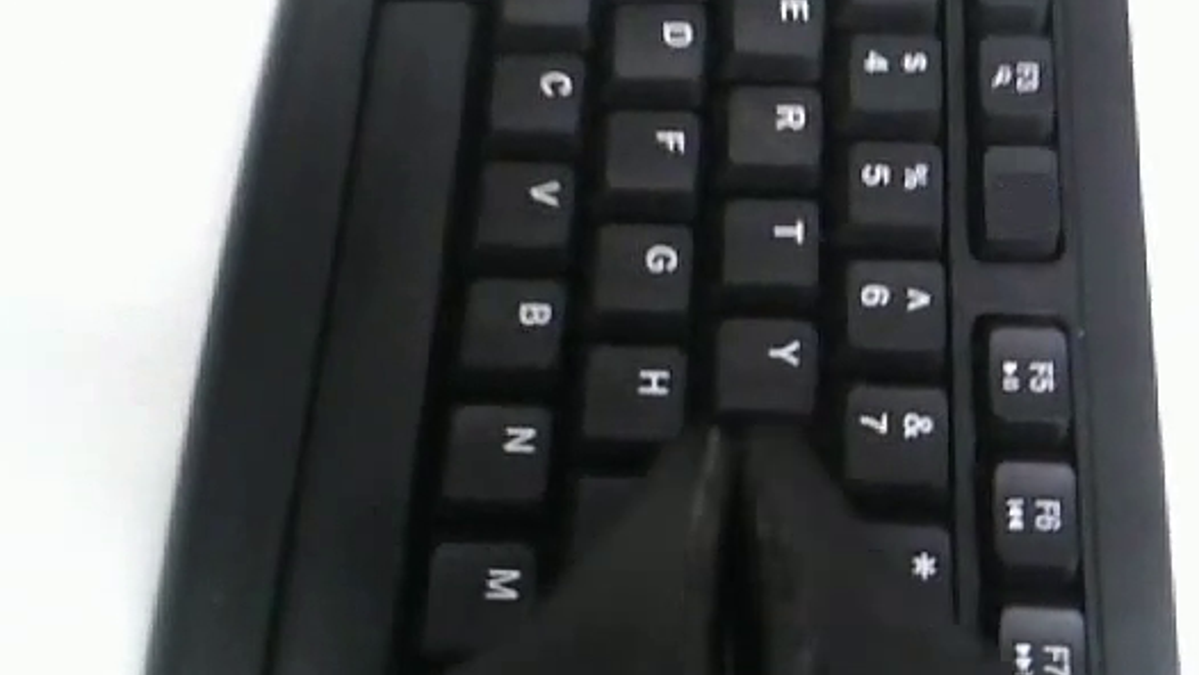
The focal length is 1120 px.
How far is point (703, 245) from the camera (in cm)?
17.4
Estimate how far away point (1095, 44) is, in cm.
18.3
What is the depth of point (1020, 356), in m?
0.16
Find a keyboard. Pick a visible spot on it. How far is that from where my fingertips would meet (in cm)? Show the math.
Where the fingertips would meet: at (734, 564), depth ≈ 12.0 cm
Keyboard: at (698, 92), depth ≈ 18.0 cm
Ahead = object depth - fingertip depth = 18.0 - 12.0 = 6.0 cm
Right of the fingertips ≈ -0.5 cm
Down from the fingertips ≈ -5.9 cm
Total distance = sqrt(ahead^2 + right^2 + down^2) = sqrt(6.0^2 + (-0.5)^2 + (-5.9)^2) = 8.4 cm
